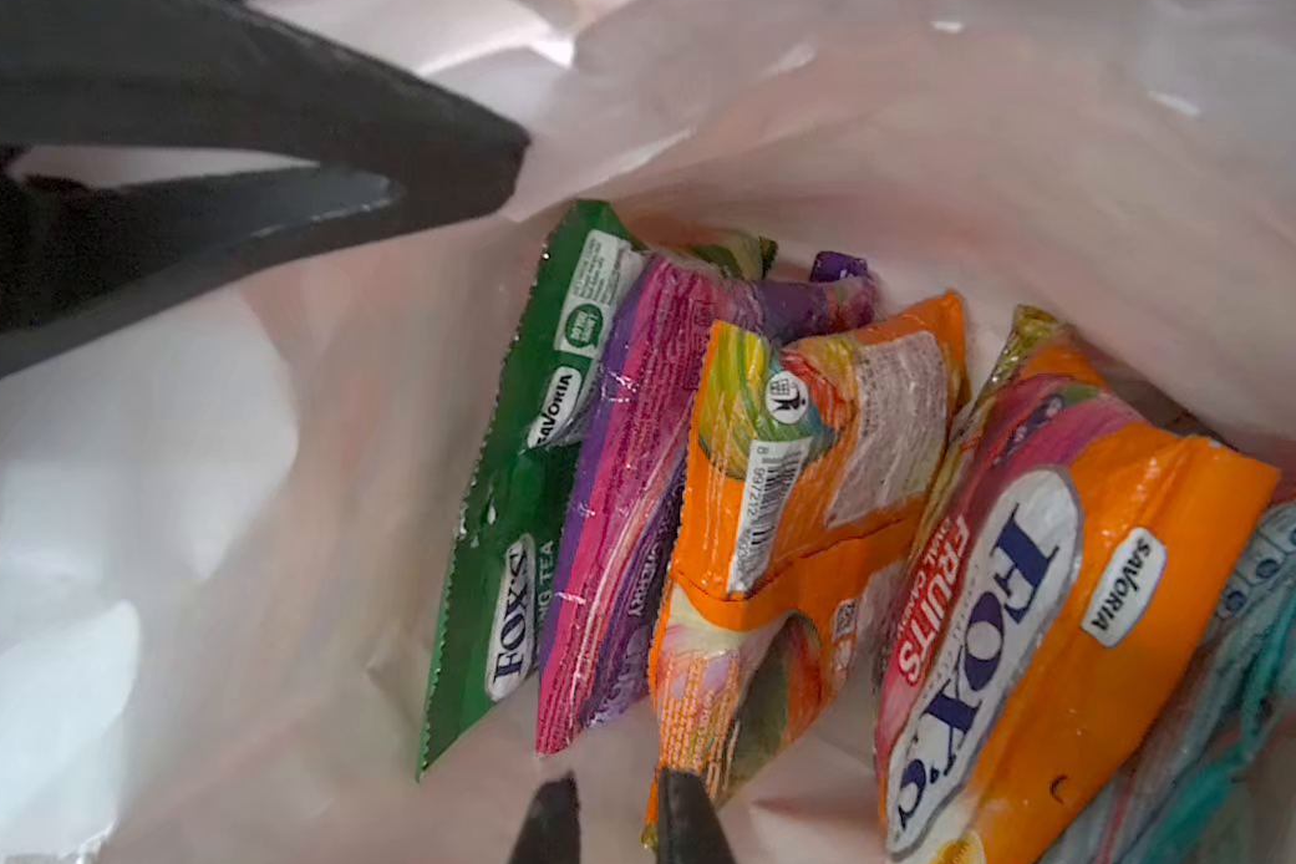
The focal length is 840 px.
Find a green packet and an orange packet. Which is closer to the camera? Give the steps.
Green packet: pixel (504, 557), depth: about 21.1 cm
Orange packet: pixel (1094, 521), depth: about 16.4 cm
Compare the depths: 16.4 < 21.1
Closer: orange packet
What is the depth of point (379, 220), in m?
0.11
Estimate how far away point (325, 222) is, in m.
0.10
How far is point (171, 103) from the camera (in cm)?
7.4
